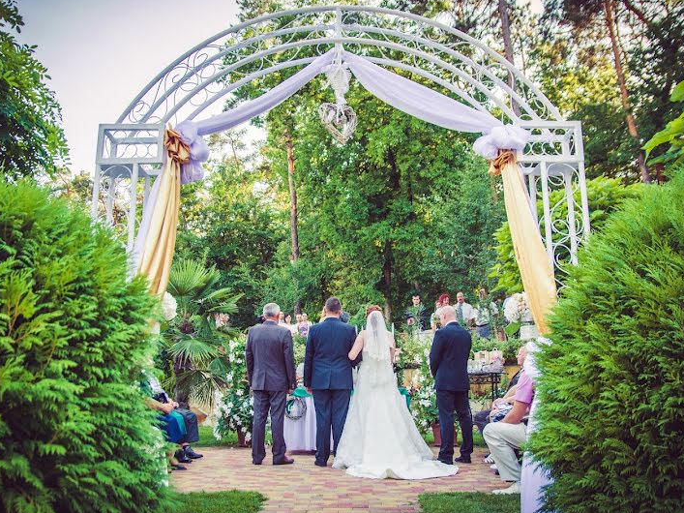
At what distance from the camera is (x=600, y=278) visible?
11.3 ft

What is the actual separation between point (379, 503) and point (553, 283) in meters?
2.70

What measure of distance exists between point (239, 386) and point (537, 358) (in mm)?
6056

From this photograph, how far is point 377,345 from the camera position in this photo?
25.7 ft

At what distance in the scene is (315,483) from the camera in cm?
632

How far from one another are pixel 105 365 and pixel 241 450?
6.61 metres

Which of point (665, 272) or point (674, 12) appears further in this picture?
point (674, 12)

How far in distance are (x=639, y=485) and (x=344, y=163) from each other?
67.0 feet

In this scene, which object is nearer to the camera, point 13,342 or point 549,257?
point 13,342

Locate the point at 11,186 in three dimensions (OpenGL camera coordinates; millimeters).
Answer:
(-1691, 359, -3001)

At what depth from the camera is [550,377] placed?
3.59 metres

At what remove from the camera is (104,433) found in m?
2.86

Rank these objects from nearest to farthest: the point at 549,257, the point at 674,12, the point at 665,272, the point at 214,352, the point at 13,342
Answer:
the point at 13,342
the point at 665,272
the point at 549,257
the point at 214,352
the point at 674,12

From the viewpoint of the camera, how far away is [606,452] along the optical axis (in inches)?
121

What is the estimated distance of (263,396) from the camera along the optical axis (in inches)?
309

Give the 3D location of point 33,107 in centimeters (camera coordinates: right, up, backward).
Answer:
(-286, 138, -544)

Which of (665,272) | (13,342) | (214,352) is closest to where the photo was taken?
(13,342)

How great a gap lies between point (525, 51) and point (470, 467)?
54.4 feet

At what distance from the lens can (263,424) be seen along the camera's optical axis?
25.6ft

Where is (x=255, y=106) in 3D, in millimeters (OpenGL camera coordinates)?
(-931, 1615, -6372)

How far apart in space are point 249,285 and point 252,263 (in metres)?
2.10

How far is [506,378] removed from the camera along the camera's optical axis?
369 inches
